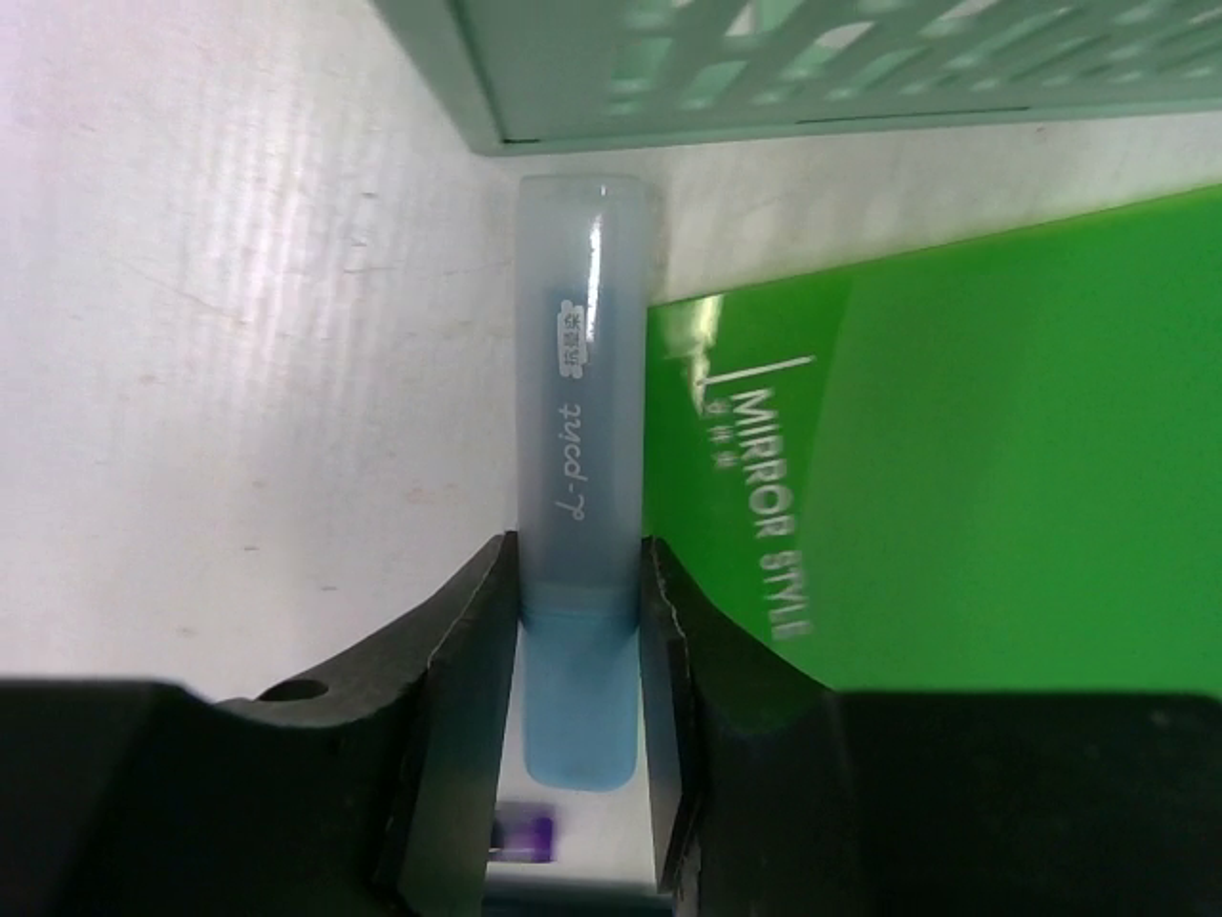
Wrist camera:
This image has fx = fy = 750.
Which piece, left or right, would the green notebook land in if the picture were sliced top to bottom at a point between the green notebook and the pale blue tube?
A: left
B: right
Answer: B
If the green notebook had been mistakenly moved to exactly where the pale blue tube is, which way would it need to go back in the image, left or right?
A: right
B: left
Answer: A
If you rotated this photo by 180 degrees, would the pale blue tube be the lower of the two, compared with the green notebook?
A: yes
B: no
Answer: A
